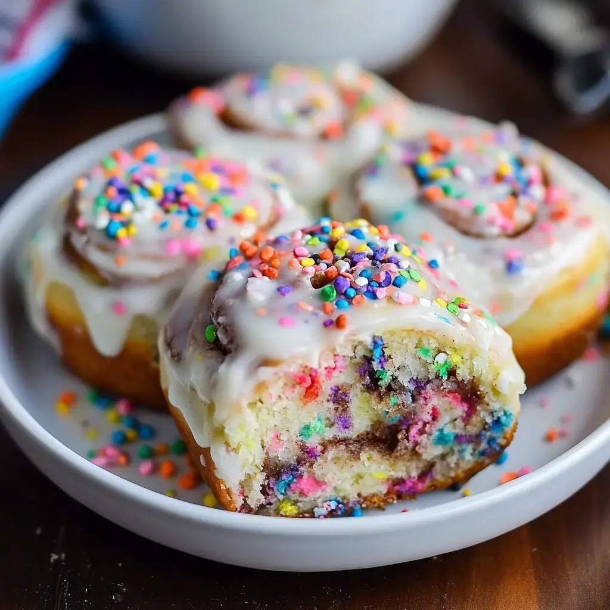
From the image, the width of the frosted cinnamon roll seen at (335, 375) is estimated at 8.0 centimeters.
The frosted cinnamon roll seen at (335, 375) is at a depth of 26.3 centimeters.
